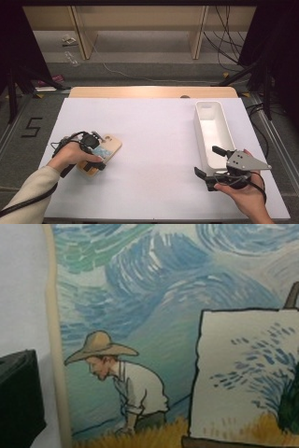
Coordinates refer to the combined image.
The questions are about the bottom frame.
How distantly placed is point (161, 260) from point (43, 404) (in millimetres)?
53

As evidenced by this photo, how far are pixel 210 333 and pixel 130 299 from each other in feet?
0.08

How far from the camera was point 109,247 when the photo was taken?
9.0 cm

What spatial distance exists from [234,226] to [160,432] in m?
0.06

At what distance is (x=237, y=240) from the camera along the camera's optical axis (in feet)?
0.29

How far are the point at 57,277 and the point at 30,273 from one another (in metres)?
0.01

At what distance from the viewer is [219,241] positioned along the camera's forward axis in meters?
0.09

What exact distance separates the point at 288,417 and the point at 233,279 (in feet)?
0.14

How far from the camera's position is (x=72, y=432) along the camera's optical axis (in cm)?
9.0

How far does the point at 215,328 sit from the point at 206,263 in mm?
21

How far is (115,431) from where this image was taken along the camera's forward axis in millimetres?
92

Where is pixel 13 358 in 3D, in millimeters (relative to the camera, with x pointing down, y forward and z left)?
(6, 81, 34)

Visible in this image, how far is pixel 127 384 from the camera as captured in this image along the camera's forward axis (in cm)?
8.8

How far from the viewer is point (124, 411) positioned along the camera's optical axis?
0.09 metres

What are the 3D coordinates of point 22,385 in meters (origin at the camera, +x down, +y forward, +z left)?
(0.012, 0.077, 0.031)

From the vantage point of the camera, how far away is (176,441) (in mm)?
90

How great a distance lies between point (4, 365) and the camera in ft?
0.25

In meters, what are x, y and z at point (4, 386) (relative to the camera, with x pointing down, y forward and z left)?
(0.011, 0.071, 0.032)
